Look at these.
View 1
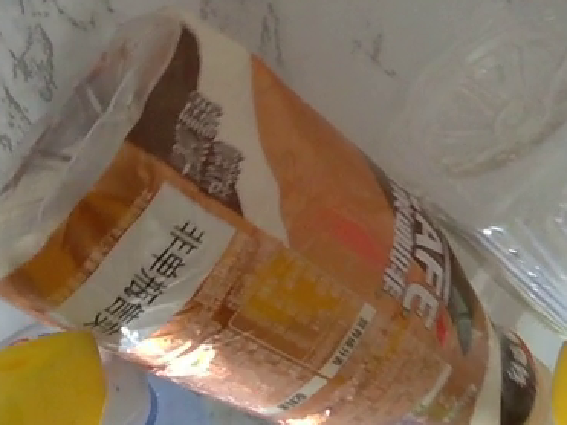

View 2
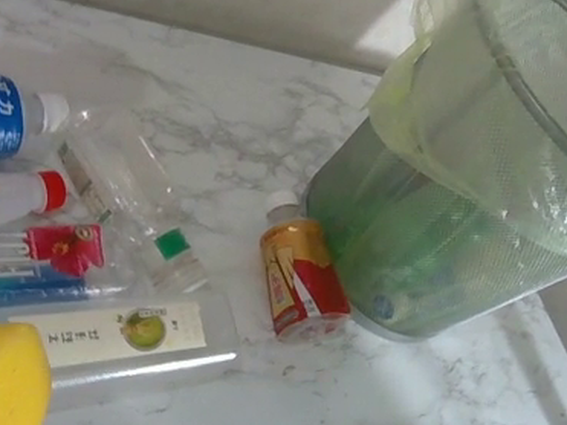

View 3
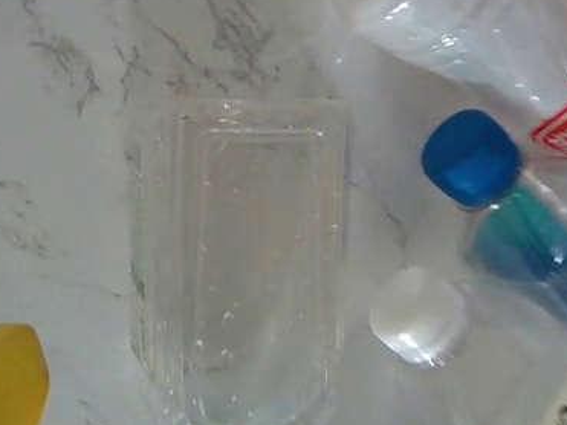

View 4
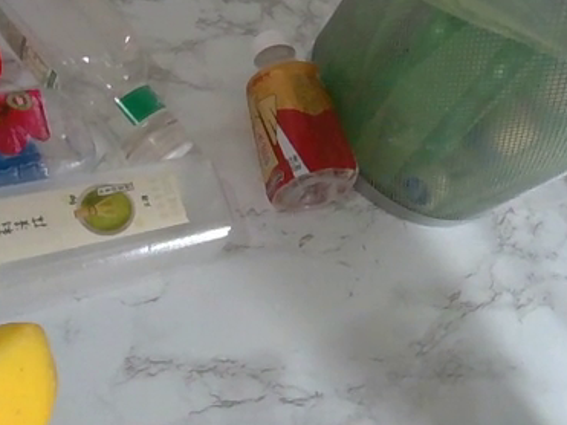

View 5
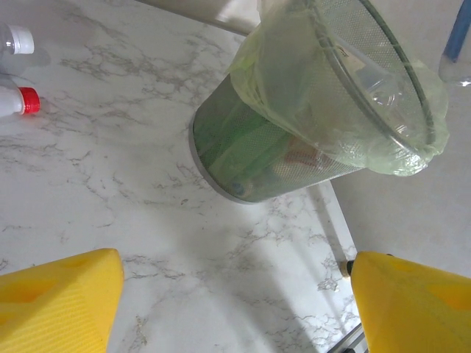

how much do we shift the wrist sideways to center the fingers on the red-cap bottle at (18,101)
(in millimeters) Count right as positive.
-251
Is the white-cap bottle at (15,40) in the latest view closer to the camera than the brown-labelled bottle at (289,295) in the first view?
No.
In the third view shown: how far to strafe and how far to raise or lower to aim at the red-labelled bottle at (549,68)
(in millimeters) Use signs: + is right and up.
(+72, +7)
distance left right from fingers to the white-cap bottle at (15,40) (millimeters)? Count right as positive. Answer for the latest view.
-257
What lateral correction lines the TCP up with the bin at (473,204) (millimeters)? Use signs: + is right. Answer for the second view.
+107
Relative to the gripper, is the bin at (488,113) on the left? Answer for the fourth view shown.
No.
